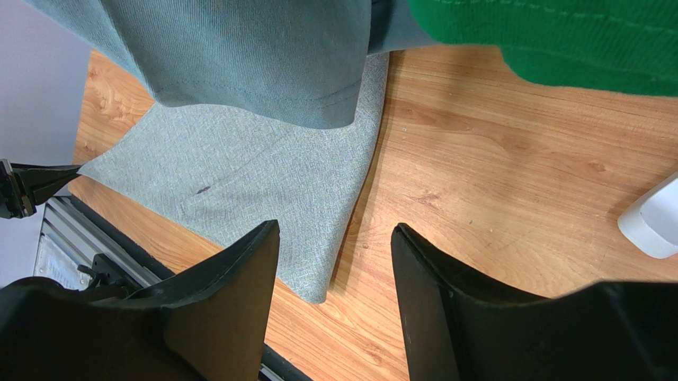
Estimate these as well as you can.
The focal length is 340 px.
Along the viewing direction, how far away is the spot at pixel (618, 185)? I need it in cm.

Its depth is about 21.1 centimeters.

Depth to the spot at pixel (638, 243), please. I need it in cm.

Close to 18.6 centimeters.

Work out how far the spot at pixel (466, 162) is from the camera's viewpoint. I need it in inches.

It's about 10.1 inches away.

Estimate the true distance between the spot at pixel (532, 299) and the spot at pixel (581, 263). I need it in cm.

Around 20.1 centimeters, point to point.

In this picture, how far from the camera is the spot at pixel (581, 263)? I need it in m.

Somewhere near 0.221 meters.

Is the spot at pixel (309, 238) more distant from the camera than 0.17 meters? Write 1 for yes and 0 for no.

1

